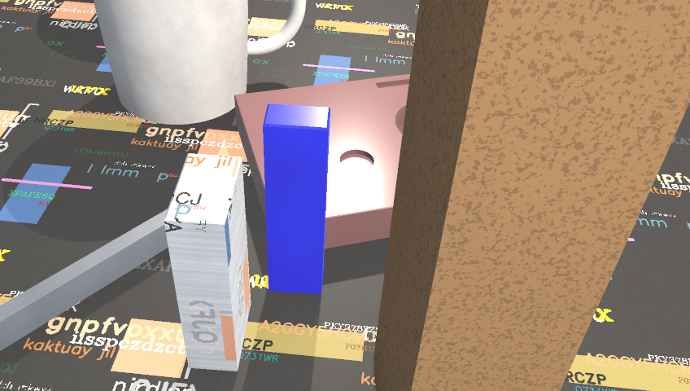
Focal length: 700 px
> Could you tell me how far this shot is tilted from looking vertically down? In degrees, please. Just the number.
49
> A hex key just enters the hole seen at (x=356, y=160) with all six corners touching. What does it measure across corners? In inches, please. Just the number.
0.8
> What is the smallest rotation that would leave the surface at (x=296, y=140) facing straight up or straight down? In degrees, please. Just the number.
90
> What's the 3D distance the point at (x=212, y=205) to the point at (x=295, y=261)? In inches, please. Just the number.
3.3
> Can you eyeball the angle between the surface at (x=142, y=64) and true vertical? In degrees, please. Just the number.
3
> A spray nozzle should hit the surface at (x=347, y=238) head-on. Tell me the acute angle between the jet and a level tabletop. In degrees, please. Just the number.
0
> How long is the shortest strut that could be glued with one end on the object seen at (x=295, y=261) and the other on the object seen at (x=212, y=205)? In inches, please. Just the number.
0.4
